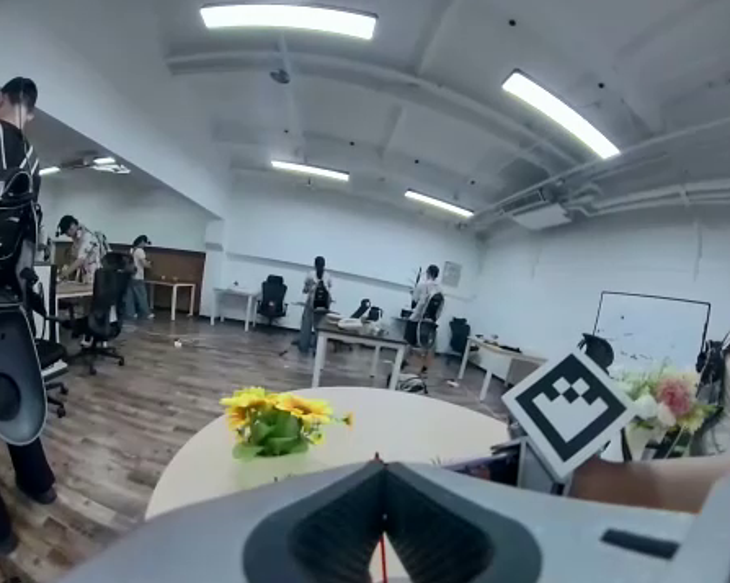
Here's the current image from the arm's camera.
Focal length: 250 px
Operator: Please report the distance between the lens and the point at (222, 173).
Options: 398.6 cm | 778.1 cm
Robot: 398.6 cm
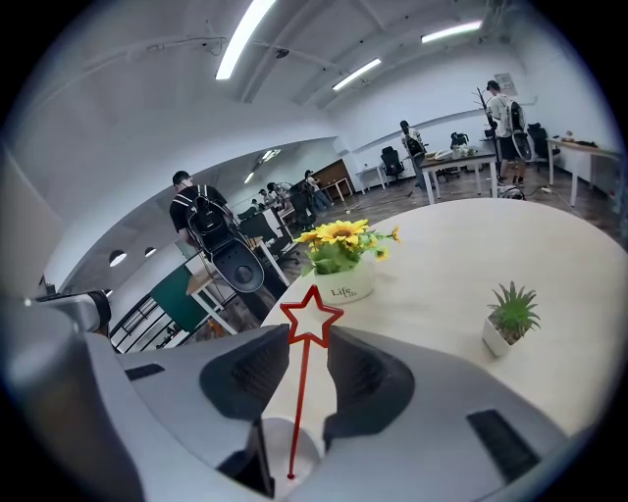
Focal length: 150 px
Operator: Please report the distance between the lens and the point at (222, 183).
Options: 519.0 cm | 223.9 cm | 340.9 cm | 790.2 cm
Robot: 519.0 cm
